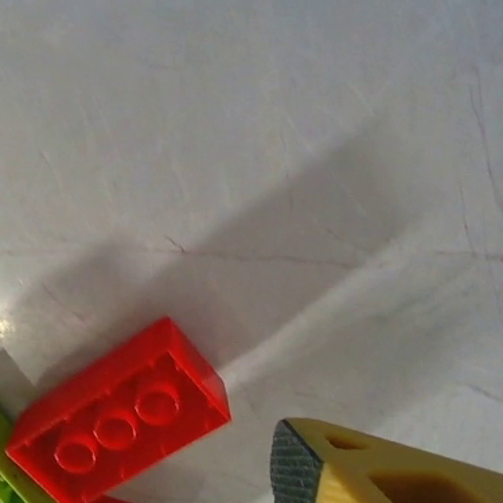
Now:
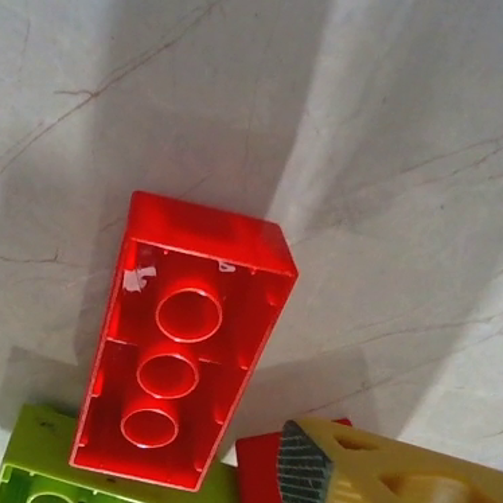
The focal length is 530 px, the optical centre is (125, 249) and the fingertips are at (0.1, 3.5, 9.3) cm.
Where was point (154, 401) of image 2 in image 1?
[93, 442]
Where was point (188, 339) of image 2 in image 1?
[146, 419]
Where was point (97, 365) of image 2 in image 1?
[83, 403]
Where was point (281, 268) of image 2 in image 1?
[223, 411]
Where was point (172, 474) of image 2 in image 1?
[62, 494]
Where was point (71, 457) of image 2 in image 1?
[11, 449]
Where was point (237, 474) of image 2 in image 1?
out of view
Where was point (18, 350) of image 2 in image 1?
[4, 353]
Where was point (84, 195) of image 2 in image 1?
[131, 295]
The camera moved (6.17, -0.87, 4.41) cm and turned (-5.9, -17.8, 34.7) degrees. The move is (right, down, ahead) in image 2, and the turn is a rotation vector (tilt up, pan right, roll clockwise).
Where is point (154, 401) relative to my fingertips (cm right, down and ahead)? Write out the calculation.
Match in image 1: (93, 442)
Lens distortion: small
Corrected for the turn = (93, 442) rotated by (5.9, 17.8, -34.7) degrees = (354, 329)
Shift in x = 354 - 154 = 200 px
Pixels from centre = 354 - 125 = 229 px
Depth = (focal length · move right - pixels from centre · move ahead) / shift = (530 · 6.17 - 229 · 4.41) / 200 = (3270.1 - 1009.89) / 200 = 2260.21 / 200 = 11.3 cm
Right of the camera = (x - centre x) · depth / focal length = (154 - 125) · 11.3 / 530 = 0.6 cm
Down from the camera = (y - centre y) · depth / focal length = (401 - 249) · 11.3 / 530 = 3.2 cm
Offset = (right, down, depth) - fingertips = (0.6, 3.2, 11.3) - (0.1, 3.5, 9.3) = (0.5, -0.3, 2.0) cm
Between the fingers? no
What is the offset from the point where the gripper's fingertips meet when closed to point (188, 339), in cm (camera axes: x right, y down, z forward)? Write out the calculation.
Match in image 1: (146, 419)
Lens distortion: small
Corrected for the turn = (146, 419) rotated by (5.9, 17.8, -34.7) degrees = (392, 280)
Shift in x = 392 - 188 = 204 px
Pixels from centre = 392 - 125 = 267 px
Depth = (focal length · move right - pixels from centre · move ahead) / shift = (530 · 6.17 - 267 · 4.41) / 204 = (3270.1 - 1177.47) / 204 = 2092.63 / 204 = 10.3 cm
Right of the camera = (x - centre x) · depth / focal length = (188 - 125) · 10.3 / 530 = 1.2 cm
Down from the camera = (y - centre y) · depth / focal length = (339 - 249) · 10.3 / 530 = 1.7 cm
Offset = (right, down, depth) - fingertips = (1.2, 1.7, 10.3) - (0.1, 3.5, 9.3) = (1.1, -1.8, 1.0) cm
Between the fingers? no
